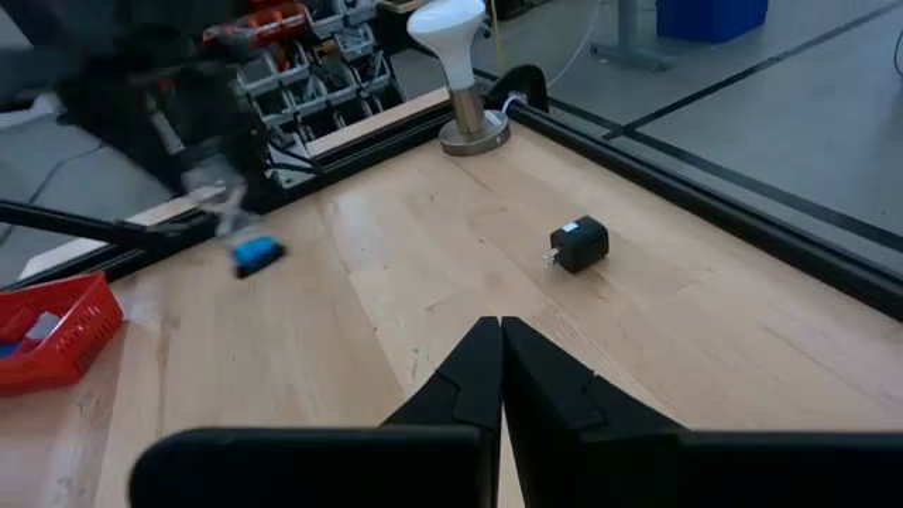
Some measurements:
Q: Can I get the width of the black power adapter near column 579, row 243?
A: 5.3 cm.
Q: What's the camera depth reading for the black power adapter near column 579, row 243?
A: 37.6 cm.
